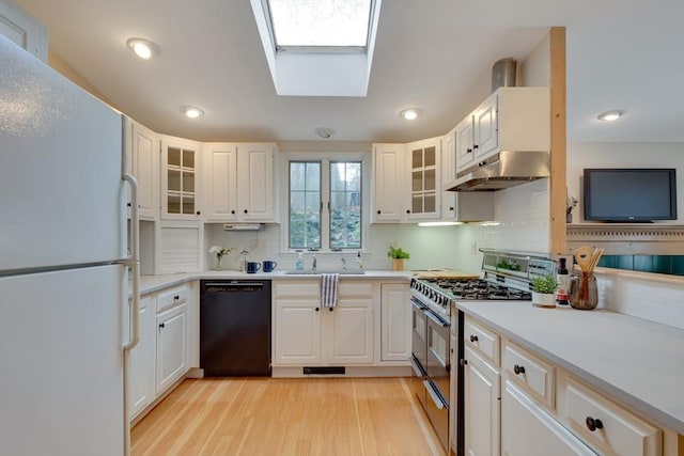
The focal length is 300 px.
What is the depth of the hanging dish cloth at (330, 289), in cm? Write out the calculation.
Edges: (330, 273), (329, 309)
Physical span across the line of sight ≈ 33.0 cm
Span in pixels = √((330 − 329)² + (309 − 273)²) = 36 px
Distance = focal length × physical span ÷ span in pixels = 300 × 33.0 ÷ 36 = 275.0 cm
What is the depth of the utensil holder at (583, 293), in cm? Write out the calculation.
Edges: (581, 271), (581, 310)
Physical span across the line of sight ≈ 19.5 cm
Span in pixels = 310 − 271 = 39 px
Distance = focal length × physical span ÷ span in pixels = 300 × 19.5 ÷ 39 = 150.0 cm
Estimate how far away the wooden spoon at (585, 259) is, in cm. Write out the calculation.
Edges: (584, 246), (584, 272)
Physical span across the line of sight ≈ 13.3 cm
Span in pixels = 272 − 246 = 26 px
Distance = focal length × physical span ÷ span in pixels = 300 × 13.3 ÷ 26 = 153.5 cm
